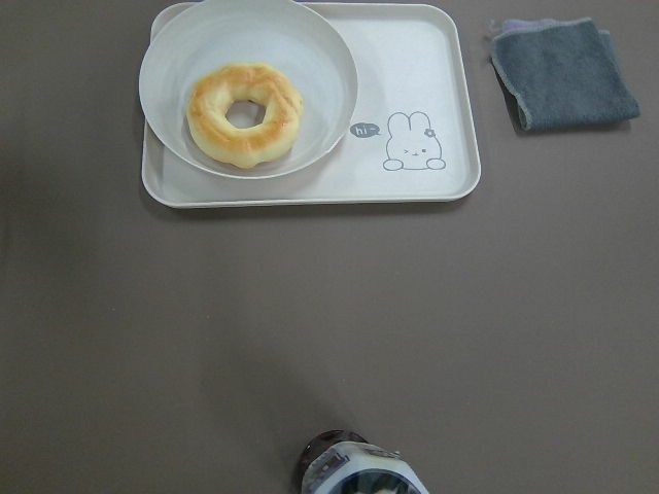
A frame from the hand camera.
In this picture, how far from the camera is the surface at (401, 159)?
456mm or so.
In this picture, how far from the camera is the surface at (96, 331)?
389mm or so.
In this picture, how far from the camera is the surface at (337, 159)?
450mm or so.
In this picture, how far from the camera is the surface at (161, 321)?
395mm or so.
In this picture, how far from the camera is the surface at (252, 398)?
381mm or so.
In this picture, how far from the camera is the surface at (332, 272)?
418mm or so.
